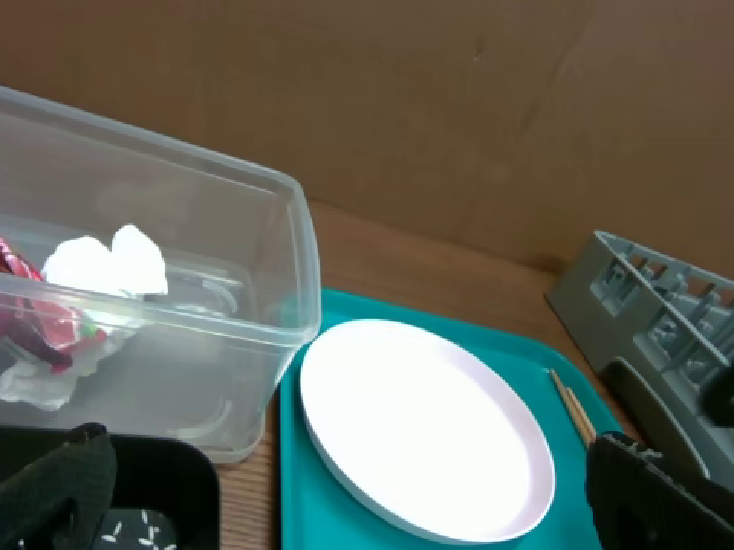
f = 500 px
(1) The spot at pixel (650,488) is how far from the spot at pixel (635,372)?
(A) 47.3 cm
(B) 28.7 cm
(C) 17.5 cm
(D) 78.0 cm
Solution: A
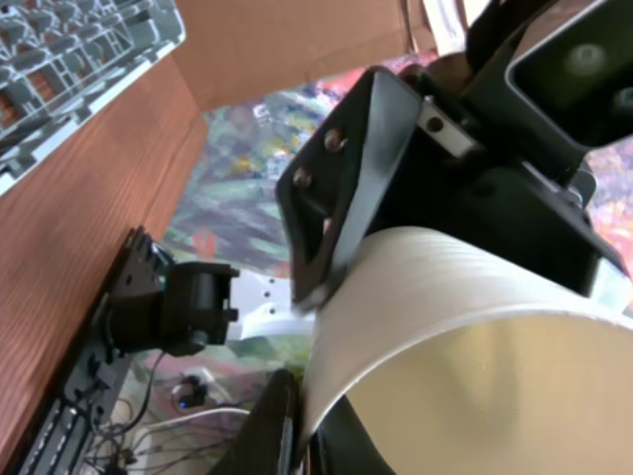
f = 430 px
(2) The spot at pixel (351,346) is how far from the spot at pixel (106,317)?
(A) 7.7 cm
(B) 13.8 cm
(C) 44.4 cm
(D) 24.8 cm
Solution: C
